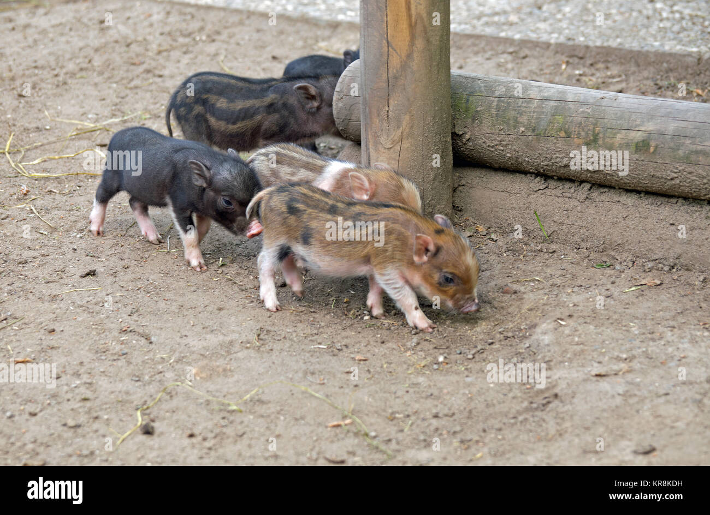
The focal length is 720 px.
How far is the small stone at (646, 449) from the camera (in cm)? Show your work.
Edges: (633, 452), (656, 448)
True size ≈ 11.1 cm
Size in pixels = sqrt((656 - 633)^2 + (452 - 448)^2) = 23 px
Depth = focal length * true size / size in pixels = 720 * 11.1 / 23 = 347.5 cm
